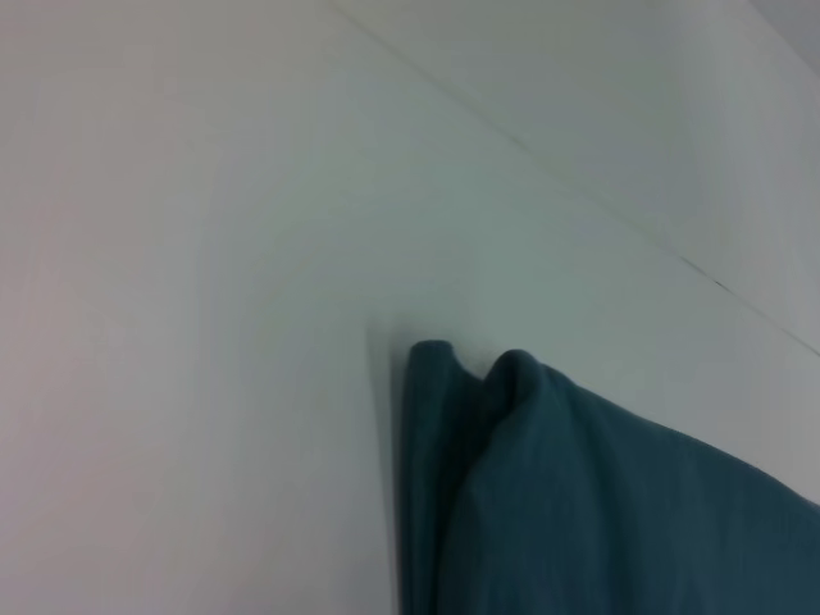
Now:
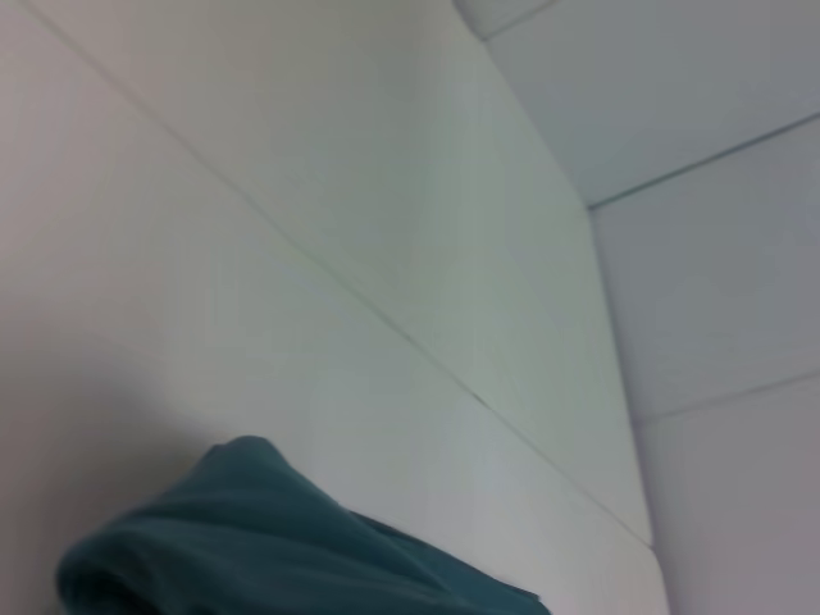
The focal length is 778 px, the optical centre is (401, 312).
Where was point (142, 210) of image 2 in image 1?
[414, 164]
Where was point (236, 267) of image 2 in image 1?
[519, 218]
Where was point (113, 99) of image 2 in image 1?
[362, 48]
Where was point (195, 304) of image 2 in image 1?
[486, 262]
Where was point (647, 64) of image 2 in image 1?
out of view
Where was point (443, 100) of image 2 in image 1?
[692, 22]
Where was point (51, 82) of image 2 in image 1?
[300, 36]
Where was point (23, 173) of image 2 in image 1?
[290, 132]
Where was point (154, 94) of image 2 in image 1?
[401, 40]
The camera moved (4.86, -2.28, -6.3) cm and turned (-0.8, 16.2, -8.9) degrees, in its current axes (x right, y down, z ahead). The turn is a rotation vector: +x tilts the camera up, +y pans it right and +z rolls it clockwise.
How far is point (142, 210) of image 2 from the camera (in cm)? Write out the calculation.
In image 1: (414, 164)
Lens distortion: small
Without the rotation = (414, 164) rotated by (0.8, -16.2, 8.9) degrees = (215, 134)
Shift in y = 134 − 210 = -76 px
Pixels from centre = 134 − 312 = -178 px
Depth = (focal length × move down − pixels from centre × move ahead) / shift = (778 × (-2.28) − (-178) × (-6.3)) / (-76) = (-1773.84 − 1121.4) / (-76) = -2895.24 / (-76) = 38.1 cm
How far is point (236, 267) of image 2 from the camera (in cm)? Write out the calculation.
In image 1: (519, 218)
Lens distortion: small
Without the rotation = (519, 218) rotated by (0.8, -16.2, 8.9) degrees = (312, 210)
Shift in x = 312 − 236 = 76 px
Pixels from centre = 312 − 401 = -89 px
Depth = (focal length × move right − pixels from centre × move ahead) / shift = (778 × 4.86 − (-89) × (-6.3)) / 76 = (3781.08 − 560.7) / 76 = 3220.38 / 76 = 42.4 cm
